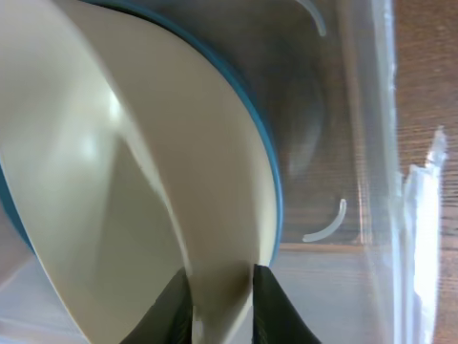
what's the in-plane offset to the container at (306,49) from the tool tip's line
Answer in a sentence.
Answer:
Depth aside, aligning with the container at (306,49) needs a move of 47 millimeters right and 62 millimeters up.
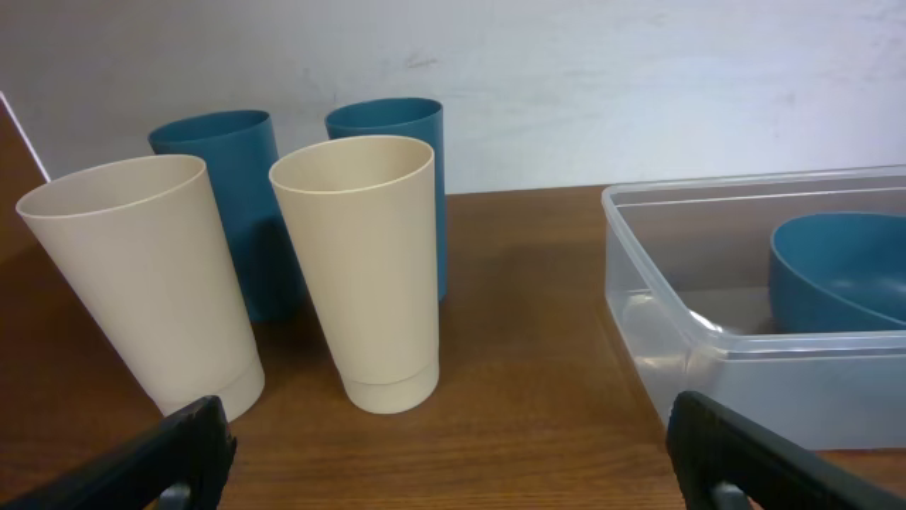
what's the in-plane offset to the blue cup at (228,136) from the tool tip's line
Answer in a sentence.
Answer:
Depth aside, aligning with the blue cup at (228,136) needs a move of 161 millimeters left and 6 millimeters up.
